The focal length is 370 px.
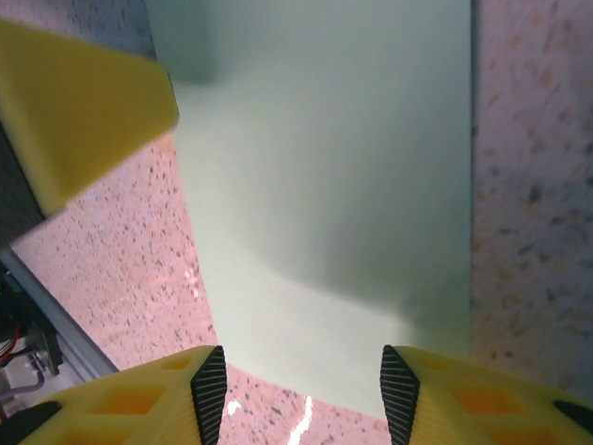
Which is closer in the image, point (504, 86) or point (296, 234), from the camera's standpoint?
point (504, 86)

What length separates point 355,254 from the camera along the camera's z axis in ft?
0.333

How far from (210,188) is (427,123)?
0.082 m

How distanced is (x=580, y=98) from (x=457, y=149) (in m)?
0.021

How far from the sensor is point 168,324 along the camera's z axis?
19.1 centimetres

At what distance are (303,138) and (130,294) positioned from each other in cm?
16.2

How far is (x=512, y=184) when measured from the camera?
0.072 m

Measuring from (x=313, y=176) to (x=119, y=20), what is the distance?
104 mm

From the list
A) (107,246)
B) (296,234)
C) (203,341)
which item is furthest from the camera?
(107,246)

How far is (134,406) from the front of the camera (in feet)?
0.229

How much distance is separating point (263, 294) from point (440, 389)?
77mm

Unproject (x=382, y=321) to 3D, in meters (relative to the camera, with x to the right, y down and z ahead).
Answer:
(0.024, 0.028, 0.102)

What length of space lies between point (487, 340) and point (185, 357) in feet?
0.227

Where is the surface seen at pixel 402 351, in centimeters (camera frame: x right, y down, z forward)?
(2.4, 2.9, 8.3)

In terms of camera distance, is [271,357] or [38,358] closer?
[271,357]

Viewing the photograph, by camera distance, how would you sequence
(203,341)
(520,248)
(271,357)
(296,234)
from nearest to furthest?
(520,248) < (296,234) < (271,357) < (203,341)

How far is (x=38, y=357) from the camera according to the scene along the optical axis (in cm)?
40.7

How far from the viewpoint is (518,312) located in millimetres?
78

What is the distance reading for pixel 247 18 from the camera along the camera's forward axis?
101mm

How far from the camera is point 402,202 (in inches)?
3.47

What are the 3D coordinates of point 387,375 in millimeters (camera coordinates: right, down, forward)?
(21, 36, 86)

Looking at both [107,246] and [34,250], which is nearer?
[107,246]

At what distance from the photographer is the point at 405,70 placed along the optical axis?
0.259 feet
